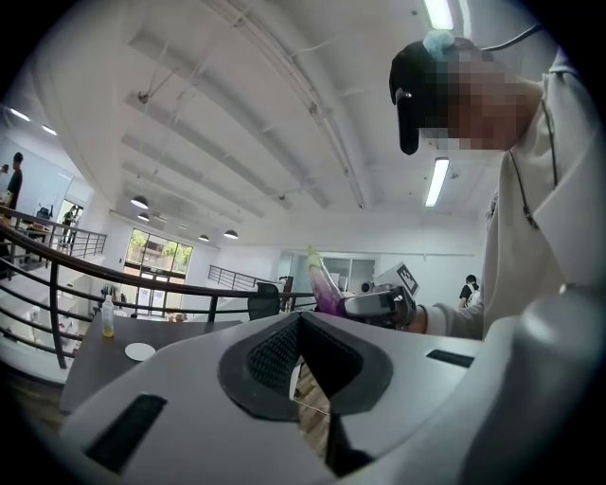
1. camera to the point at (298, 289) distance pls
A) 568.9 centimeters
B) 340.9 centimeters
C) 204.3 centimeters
A
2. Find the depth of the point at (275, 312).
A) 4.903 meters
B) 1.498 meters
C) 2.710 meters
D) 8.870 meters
B
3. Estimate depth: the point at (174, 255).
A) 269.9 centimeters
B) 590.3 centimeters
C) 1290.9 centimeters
B
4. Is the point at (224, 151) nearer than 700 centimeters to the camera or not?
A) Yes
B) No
A
